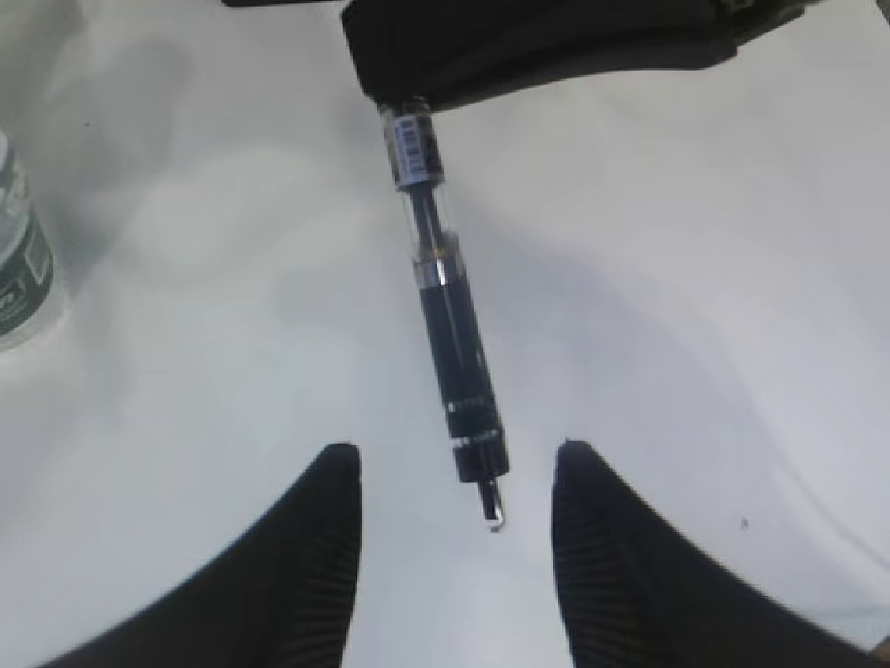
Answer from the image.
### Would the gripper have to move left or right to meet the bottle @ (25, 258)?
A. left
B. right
A

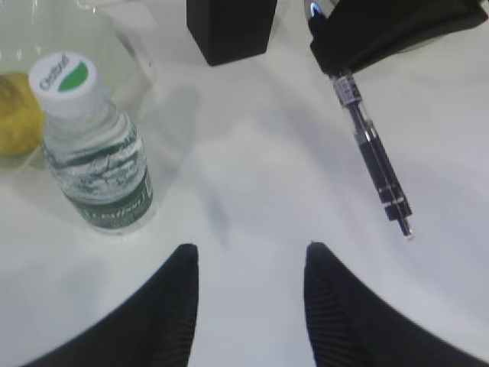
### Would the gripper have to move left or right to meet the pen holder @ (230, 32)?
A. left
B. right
A

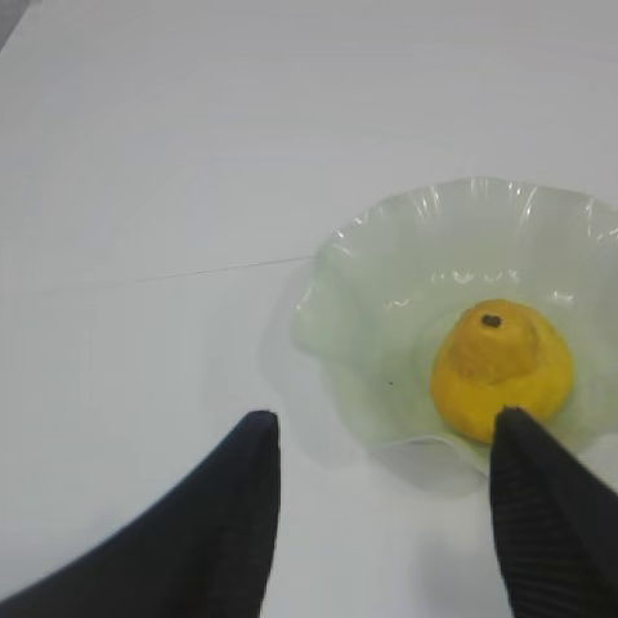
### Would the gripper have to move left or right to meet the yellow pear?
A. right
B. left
A

